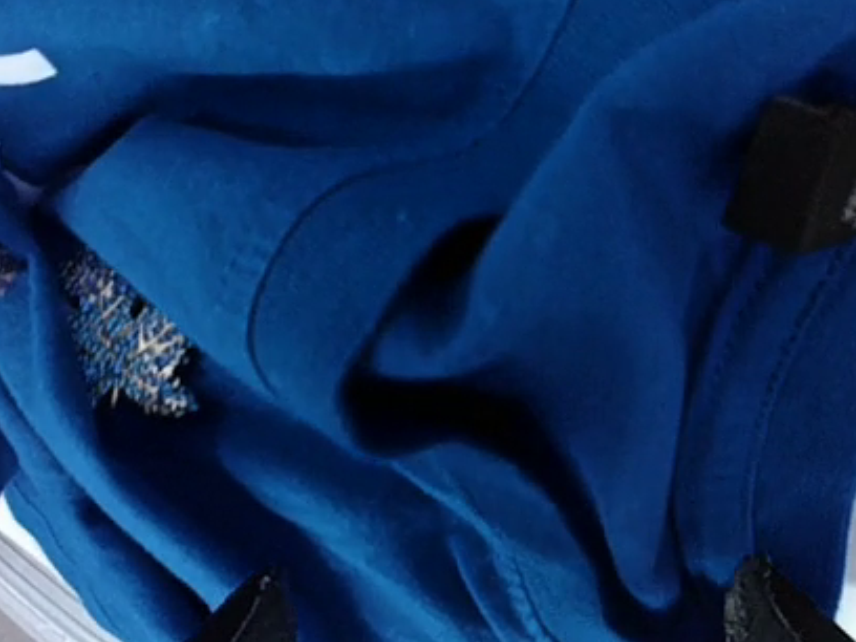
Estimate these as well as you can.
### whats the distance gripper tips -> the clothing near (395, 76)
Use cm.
From the fingertips, the distance to the clothing near (395, 76) comes to 7.4 cm.

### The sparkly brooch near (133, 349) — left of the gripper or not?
yes

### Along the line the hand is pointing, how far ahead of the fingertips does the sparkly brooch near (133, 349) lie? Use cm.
The forward distance from the fingertips along the tool axis to the sparkly brooch near (133, 349) is 3.8 cm.

